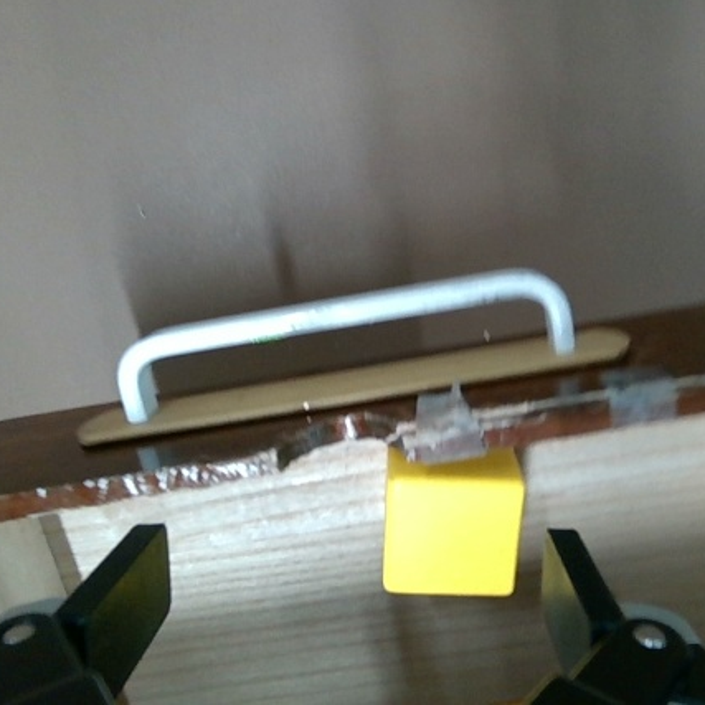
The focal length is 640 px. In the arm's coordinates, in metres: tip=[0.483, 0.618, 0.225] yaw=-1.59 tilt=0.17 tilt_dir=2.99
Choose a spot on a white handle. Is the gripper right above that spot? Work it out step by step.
White handle: pixel (502, 284)
Going straight down, the gripper lands at: (375, 445)
Error right in the picture ~ 0.043 m
Error up in the picture ~ 0.051 m
Picture right, in the arm's axes = (cos(yaw), sin(yaw)) = (cos(-1.59), sin(-1.59)) = (-0.019, -1.000)
Picture up, in the arm's axes = (-sin(yaw), cos(yaw)) = (1.000, -0.019)
Move = error right * picture right + error up * picture up = 0.043 * (-0.019, -1.000) + 0.051 * (1.000, -0.019) = (0.050, -0.044) m
Goal = tip + move = (0.483, 0.618) + (0.050, -0.044) = (0.533, 0.574) m
Length of the move = sqrt(0.050**2 + (-0.044)**2) = 0.067 m
Lined up (within 0.02 m)? 0.067 >= 0.02, so no
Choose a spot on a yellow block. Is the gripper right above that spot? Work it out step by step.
Yellow block: pixel (454, 514)
Going straight down, the gripper lands at: (375, 445)
Error right in the picture ~ 0.027 m
Error up in the picture ~ -0.027 m
Picture right, in the arm's axes = (cos(yaw), sin(yaw)) = (cos(-1.59), sin(-1.59)) = (-0.019, -1.000)
Picture up, in the arm's axes = (-sin(yaw), cos(yaw)) = (1.000, -0.019)
Move = error right * picture right + error up * picture up = 0.027 * (-0.019, -1.000) + (-0.027) * (1.000, -0.019) = (-0.028, -0.026) m
Goal = tip + move = (0.483, 0.618) + (-0.028, -0.026) = (0.455, 0.592) m
Length of the move = sqrt((-0.028)**2 + (-0.026)**2) = 0.038 m
Lined up (within 0.02 m)? 0.038 >= 0.02, so no
